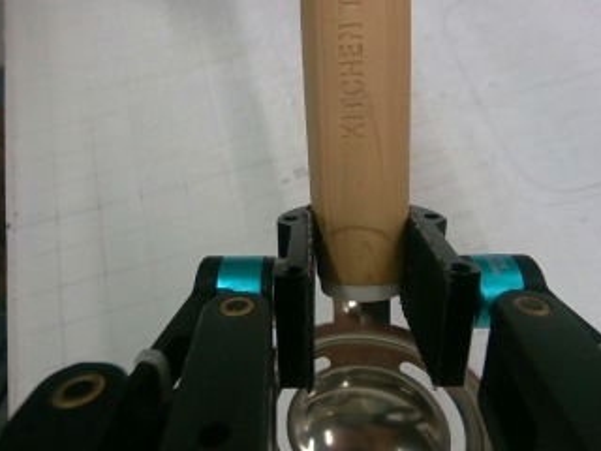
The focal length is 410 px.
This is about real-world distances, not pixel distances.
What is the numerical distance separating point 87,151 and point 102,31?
9.1cm

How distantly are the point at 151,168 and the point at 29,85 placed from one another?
0.106m

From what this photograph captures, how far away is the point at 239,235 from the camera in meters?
0.216

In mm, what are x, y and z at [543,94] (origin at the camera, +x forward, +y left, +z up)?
(233, -143, 77)

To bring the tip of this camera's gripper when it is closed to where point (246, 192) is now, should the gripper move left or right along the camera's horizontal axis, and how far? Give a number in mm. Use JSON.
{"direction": "left", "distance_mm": 42}

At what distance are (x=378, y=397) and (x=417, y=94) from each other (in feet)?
0.649

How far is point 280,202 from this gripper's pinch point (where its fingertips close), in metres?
0.113

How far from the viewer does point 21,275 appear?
0.711 feet

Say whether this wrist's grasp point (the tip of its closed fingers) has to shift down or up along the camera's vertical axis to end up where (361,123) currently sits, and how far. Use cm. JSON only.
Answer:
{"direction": "up", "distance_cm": 2.6}

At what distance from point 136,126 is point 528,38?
246mm

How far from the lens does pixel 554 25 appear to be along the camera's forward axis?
25.0 centimetres

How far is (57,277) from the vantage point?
0.215 meters

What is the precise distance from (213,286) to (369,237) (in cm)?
3.2

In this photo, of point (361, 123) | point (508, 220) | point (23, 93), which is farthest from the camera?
point (23, 93)

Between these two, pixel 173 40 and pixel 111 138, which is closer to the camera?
pixel 111 138

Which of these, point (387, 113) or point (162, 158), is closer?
point (387, 113)

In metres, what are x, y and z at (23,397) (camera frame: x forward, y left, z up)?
(0.196, 0.130, -0.081)

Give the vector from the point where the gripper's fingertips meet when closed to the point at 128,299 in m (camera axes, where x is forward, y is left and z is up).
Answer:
(0.096, 0.099, -0.031)

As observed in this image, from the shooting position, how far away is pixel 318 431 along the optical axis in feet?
0.286

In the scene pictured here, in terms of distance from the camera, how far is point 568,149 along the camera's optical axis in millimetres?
220

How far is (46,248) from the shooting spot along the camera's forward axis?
221 millimetres

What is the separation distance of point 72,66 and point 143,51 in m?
0.046

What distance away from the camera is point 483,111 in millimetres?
232

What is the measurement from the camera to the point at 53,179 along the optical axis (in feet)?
0.773

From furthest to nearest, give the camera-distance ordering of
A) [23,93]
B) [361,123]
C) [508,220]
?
[23,93]
[508,220]
[361,123]

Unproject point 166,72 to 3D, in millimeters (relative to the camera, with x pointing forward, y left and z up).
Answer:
(257, 83, 95)

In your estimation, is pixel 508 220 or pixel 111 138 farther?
pixel 111 138
